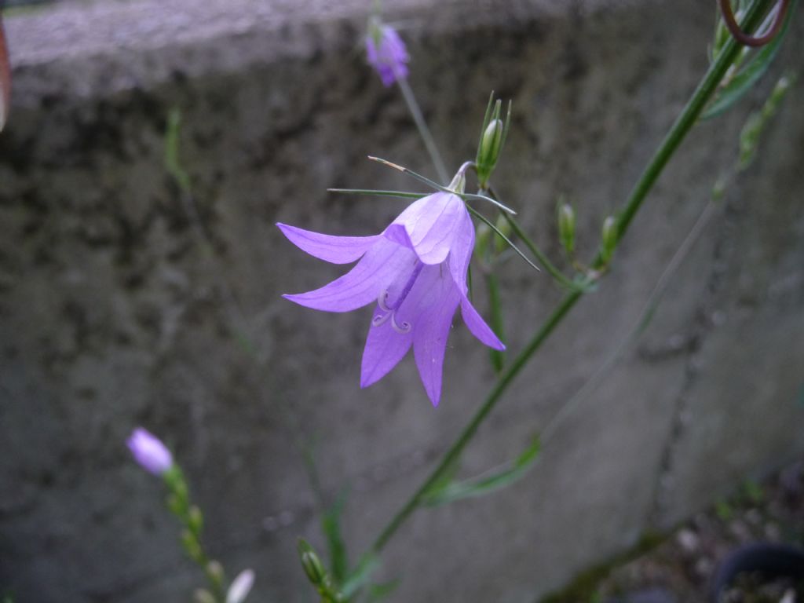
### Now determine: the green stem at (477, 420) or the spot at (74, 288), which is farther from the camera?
The spot at (74, 288)

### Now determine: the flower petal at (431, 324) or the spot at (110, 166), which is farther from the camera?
The spot at (110, 166)

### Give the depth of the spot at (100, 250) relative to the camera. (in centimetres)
Approx. 12.6 cm

